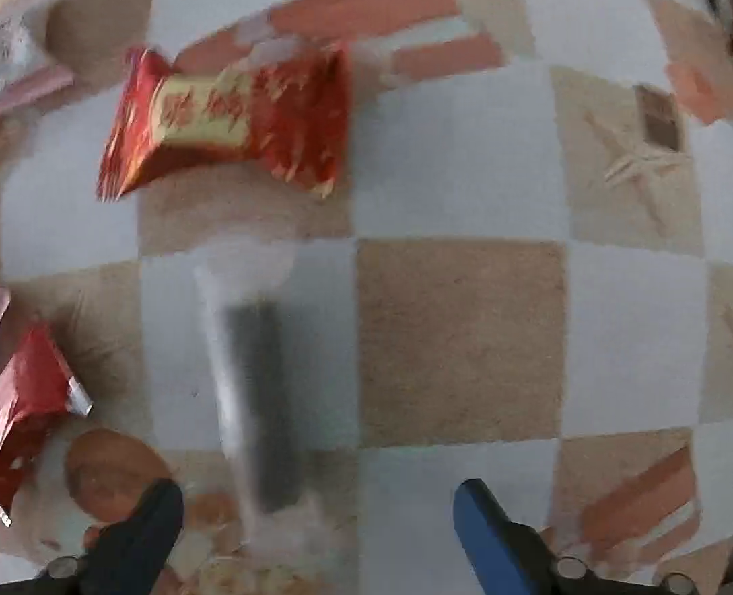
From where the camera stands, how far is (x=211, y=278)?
0.14m

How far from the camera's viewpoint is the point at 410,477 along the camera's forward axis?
5.53 inches

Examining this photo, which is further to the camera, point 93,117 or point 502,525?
point 93,117

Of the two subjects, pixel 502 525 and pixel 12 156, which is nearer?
pixel 502 525

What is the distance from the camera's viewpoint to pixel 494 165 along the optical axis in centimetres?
13.6

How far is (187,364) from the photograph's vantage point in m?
0.14

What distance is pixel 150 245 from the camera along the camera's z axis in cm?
13.9

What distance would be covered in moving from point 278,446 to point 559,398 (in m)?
0.10

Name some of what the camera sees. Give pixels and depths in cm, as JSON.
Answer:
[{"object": "checked desk", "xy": [460, 344], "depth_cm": 13.9}]

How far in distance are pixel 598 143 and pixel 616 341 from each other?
0.08 m

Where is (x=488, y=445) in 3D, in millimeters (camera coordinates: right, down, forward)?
(45, 52, 140)

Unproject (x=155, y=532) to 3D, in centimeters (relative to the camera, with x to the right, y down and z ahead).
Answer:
(-5.0, 5.5, 7.8)

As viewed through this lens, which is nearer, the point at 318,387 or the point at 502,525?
the point at 502,525

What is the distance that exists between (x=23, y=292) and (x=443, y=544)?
0.21 metres

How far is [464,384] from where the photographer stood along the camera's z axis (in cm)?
13.9

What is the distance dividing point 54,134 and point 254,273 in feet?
0.40

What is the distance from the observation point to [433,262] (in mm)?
137

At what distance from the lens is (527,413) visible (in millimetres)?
140
